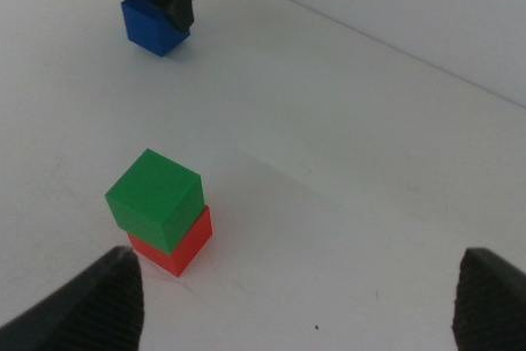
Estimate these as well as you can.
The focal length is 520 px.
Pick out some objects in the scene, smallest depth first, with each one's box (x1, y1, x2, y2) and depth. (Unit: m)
green cube: [105, 149, 204, 254], 0.386 m
red cube: [128, 206, 212, 277], 0.450 m

